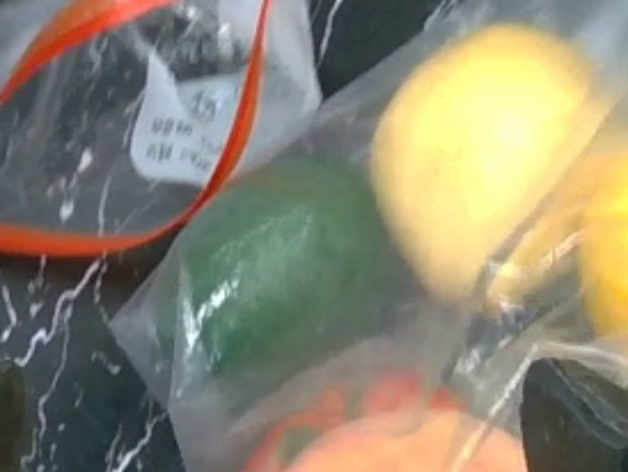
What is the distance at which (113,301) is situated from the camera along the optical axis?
34.8cm

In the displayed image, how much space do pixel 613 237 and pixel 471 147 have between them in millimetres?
49

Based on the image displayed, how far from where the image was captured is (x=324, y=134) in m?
0.34

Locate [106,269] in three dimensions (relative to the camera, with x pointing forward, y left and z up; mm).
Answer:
(354, 81, -13)

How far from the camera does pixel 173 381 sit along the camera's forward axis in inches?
12.93

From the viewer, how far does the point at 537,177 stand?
0.865 feet

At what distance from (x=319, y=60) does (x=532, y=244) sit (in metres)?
0.13

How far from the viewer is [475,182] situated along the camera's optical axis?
269mm

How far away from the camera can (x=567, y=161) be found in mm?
264

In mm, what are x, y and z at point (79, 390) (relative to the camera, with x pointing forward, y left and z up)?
(341, 89, -59)

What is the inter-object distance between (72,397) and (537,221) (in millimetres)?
187

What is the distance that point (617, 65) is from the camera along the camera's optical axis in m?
0.32

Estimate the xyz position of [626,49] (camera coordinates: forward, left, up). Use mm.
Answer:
(318, -110, 65)

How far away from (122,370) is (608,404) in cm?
24.9

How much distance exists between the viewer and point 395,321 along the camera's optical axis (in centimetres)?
30.0

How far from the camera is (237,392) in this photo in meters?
0.31
